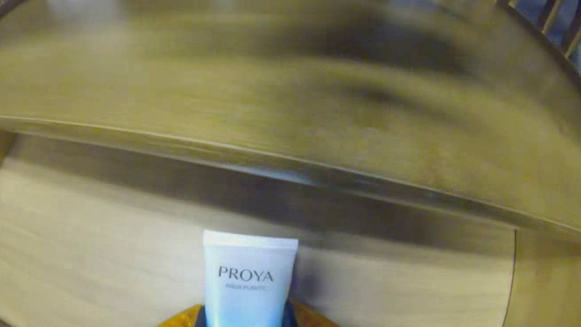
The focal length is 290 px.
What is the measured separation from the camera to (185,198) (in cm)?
18.2

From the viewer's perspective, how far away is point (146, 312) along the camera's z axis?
13.9 cm

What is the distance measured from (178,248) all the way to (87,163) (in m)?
0.11

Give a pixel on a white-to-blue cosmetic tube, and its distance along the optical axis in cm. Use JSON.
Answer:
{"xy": [242, 315], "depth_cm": 10.9}

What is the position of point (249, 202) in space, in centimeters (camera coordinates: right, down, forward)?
(-2.7, 3.0, 18.6)

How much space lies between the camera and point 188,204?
0.18 m

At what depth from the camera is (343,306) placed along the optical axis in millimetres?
157

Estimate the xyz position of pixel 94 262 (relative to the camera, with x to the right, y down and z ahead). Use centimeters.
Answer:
(-13.2, 7.5, 14.9)

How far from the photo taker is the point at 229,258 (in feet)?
0.38

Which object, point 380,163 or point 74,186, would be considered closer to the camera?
point 380,163

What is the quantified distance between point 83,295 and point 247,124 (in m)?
0.18

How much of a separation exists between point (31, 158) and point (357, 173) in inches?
10.68

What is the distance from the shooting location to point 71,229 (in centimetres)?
15.7

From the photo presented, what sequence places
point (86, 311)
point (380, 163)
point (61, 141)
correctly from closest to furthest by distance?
1. point (380, 163)
2. point (86, 311)
3. point (61, 141)

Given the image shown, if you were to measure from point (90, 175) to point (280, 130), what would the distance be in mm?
188

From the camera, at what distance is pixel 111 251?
15.5 cm

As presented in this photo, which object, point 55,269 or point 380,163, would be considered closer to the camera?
point 380,163

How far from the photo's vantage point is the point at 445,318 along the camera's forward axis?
15.7 cm
